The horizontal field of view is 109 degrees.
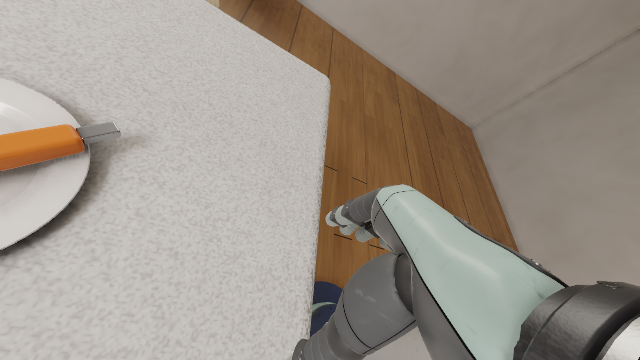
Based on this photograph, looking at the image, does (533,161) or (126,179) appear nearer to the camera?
(126,179)

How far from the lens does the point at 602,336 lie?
0.044 metres

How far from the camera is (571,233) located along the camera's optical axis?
2228mm

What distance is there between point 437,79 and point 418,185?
1.714 meters

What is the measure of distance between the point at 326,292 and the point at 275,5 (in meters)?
2.355

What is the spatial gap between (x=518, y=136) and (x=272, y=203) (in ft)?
12.191

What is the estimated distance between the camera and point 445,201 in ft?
7.077

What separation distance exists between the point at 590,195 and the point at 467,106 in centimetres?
163.9

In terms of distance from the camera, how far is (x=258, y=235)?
29.0 centimetres

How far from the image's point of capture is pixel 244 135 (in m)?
0.344

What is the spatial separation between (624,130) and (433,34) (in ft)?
6.525

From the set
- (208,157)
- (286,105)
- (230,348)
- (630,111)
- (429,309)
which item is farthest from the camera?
(630,111)

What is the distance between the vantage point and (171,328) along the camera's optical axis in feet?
0.690

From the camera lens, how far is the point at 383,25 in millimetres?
2470

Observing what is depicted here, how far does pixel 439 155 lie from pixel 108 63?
8.973 feet

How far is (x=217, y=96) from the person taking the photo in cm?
34.9

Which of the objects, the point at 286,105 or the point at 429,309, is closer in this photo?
the point at 429,309

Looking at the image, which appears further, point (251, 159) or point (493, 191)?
point (493, 191)

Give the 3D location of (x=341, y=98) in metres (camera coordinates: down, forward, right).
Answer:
(-0.698, 1.985, 0.184)

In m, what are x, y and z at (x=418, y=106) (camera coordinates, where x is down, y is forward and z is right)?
(-0.894, 2.820, 1.198)

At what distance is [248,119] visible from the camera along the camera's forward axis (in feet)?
1.185

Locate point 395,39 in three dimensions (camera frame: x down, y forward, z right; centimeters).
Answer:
(-156.1, 257.7, 83.9)

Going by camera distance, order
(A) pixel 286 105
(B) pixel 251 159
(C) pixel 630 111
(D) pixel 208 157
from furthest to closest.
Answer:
1. (C) pixel 630 111
2. (A) pixel 286 105
3. (B) pixel 251 159
4. (D) pixel 208 157
